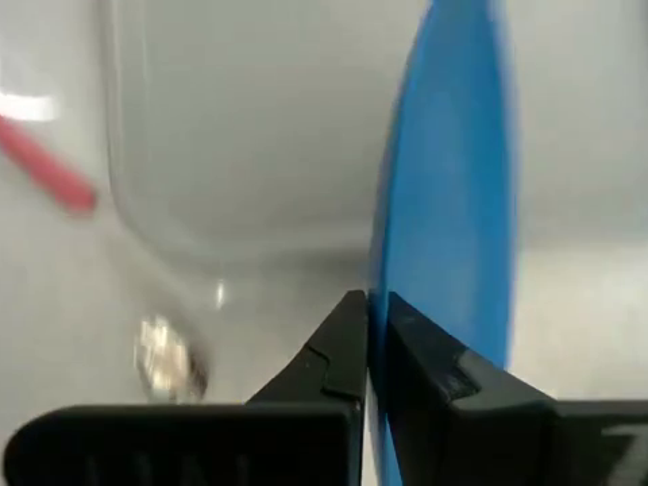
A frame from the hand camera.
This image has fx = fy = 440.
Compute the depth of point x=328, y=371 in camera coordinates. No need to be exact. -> About 7 cm
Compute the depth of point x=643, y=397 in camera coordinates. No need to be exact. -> About 34 cm
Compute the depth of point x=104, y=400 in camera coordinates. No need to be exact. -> About 28 cm
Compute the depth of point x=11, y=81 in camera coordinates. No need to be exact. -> About 31 cm
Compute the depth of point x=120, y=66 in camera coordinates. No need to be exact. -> About 30 cm
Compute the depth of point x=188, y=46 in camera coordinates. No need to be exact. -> About 31 cm
